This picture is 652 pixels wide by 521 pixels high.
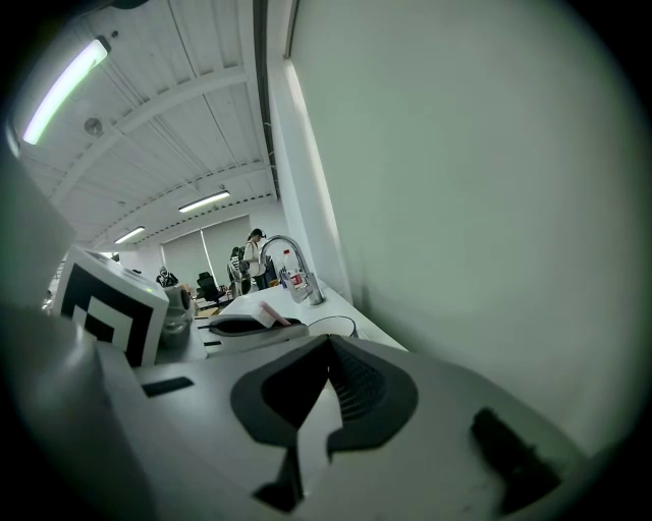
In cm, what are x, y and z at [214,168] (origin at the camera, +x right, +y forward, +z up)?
(-216.3, 227.5, 174.3)

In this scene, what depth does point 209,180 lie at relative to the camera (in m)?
2.453

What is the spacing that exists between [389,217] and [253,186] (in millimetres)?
4174

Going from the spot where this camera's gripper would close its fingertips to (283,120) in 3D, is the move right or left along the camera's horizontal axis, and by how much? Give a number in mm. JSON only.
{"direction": "left", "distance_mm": 254}

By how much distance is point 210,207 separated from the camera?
3.420 metres

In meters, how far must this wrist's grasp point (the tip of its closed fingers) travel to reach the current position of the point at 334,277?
0.708

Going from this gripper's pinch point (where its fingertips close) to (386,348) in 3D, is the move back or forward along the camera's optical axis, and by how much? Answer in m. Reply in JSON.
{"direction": "back", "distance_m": 0.024}

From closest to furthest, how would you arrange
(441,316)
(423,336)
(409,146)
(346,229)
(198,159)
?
(409,146) → (441,316) → (423,336) → (346,229) → (198,159)

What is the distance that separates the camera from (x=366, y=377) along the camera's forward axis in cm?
6.5

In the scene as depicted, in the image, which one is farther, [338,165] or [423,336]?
[338,165]

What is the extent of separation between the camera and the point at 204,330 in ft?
0.319

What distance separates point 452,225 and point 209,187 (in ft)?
12.856

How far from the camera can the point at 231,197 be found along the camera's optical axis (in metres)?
3.527

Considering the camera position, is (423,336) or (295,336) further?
(423,336)

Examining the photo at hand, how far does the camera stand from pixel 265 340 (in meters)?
0.105

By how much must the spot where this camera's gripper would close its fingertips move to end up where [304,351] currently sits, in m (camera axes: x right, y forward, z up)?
(-0.007, -0.026, 0.000)

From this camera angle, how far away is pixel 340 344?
3.52 inches

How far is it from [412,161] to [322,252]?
0.586m

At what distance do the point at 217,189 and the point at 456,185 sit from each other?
411.9 centimetres

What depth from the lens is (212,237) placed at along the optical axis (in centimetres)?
355.6

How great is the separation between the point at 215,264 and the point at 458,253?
15.416 ft

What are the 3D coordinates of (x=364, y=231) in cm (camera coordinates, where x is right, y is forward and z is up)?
(12.7, 53.2, 10.1)

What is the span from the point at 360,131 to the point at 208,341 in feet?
1.830

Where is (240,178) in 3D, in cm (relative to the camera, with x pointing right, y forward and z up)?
(-195.2, 293.6, 182.1)

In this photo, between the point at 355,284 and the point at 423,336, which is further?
the point at 355,284

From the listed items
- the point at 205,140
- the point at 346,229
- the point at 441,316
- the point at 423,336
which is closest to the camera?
the point at 441,316

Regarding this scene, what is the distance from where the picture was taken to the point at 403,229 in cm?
35.0
